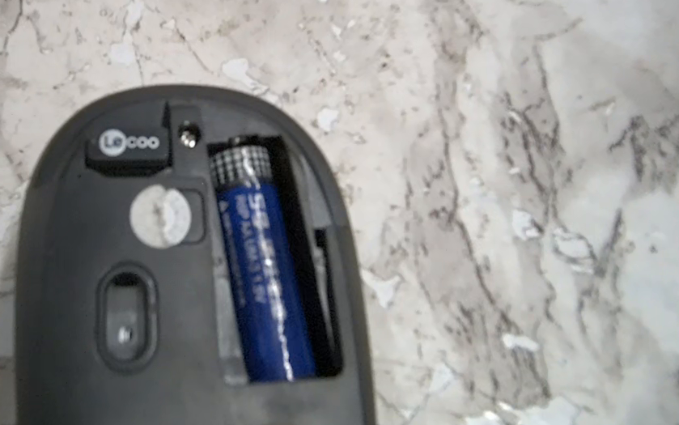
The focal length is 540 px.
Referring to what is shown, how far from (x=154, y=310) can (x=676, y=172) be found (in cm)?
12.2

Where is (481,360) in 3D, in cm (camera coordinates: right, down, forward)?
(2.5, 2.6, 12.2)

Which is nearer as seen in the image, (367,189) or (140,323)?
(140,323)

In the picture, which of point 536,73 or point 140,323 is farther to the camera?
point 536,73

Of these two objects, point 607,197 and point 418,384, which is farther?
point 607,197

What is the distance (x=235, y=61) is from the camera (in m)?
0.139

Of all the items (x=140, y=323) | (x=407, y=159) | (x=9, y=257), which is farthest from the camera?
(x=407, y=159)

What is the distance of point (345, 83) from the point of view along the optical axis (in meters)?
0.142

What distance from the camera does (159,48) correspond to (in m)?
0.137

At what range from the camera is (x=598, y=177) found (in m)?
0.143

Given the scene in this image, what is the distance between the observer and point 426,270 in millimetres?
127

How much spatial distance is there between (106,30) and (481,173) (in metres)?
0.101

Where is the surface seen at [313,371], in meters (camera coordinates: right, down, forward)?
(-0.005, 0.022, 0.086)

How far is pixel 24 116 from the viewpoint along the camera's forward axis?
12.3 cm

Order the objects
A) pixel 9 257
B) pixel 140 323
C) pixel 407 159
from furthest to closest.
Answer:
pixel 407 159, pixel 9 257, pixel 140 323

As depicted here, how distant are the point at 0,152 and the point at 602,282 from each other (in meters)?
0.137

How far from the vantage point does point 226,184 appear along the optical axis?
0.302 feet

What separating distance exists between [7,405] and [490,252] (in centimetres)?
10.4

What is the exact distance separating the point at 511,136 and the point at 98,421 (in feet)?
0.361

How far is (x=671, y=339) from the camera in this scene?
0.429 feet

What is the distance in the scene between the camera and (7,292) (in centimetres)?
10.7

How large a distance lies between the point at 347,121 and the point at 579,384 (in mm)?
67

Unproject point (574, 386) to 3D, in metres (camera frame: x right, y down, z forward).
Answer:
(0.042, 0.030, 0.124)
